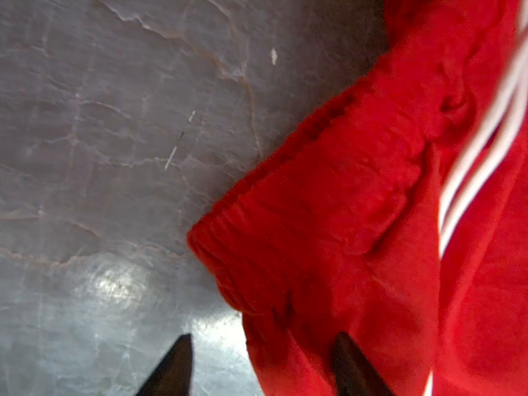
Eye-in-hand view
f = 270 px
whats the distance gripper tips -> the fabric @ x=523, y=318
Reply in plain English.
The fabric @ x=523, y=318 sits 10.6 centimeters from the gripper's fingertips.

